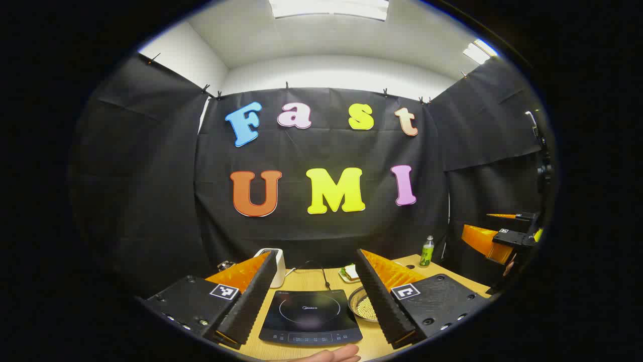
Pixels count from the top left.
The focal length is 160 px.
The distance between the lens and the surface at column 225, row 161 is 88.2 centimeters.
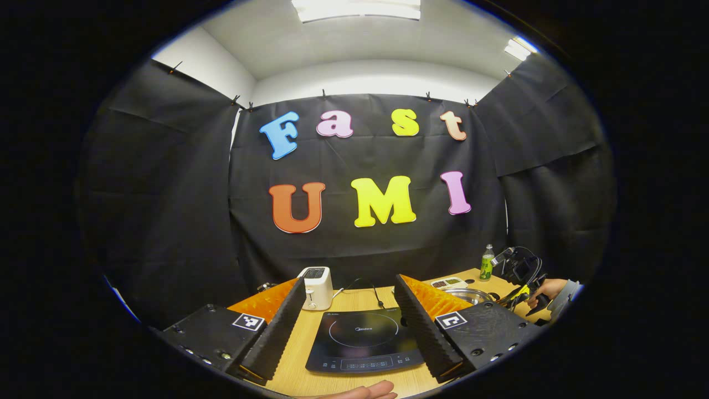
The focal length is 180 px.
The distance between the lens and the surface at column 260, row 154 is 96.2 centimeters.
